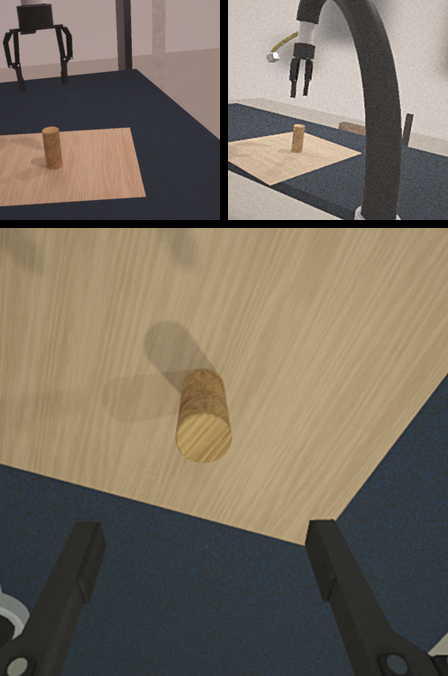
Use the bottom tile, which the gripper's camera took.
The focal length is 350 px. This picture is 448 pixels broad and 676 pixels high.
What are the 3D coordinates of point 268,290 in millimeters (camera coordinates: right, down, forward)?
(33, -121, 264)

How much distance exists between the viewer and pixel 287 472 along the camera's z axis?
35.4 cm

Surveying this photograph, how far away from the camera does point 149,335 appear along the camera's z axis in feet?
0.90

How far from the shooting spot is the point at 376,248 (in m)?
0.26

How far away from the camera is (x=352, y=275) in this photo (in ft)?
0.86

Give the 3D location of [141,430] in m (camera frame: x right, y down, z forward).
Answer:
(-0.077, -0.020, 0.320)

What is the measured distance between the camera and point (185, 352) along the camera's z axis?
0.28 meters

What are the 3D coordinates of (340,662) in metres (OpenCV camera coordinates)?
(0.180, 0.329, 0.554)

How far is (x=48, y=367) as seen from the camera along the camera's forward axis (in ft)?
0.93

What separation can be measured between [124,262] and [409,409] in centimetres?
26.8

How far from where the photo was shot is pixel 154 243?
9.56 inches

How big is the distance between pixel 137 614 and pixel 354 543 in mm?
300

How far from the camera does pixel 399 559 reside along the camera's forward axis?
0.43m

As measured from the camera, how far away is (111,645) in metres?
0.51
